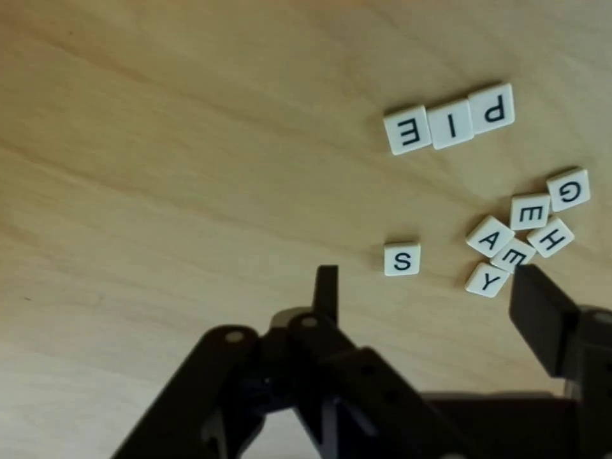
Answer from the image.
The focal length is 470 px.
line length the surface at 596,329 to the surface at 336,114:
5.3in.
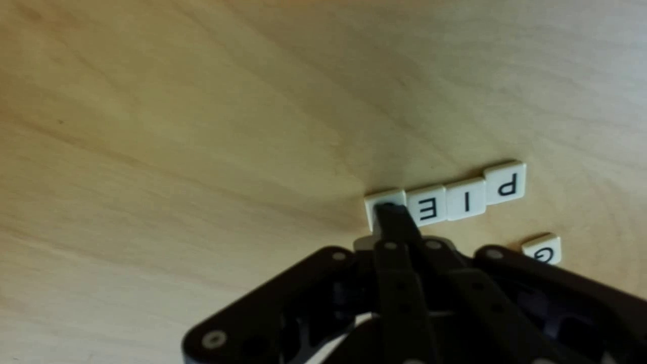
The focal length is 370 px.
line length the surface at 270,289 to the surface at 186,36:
3.6in.
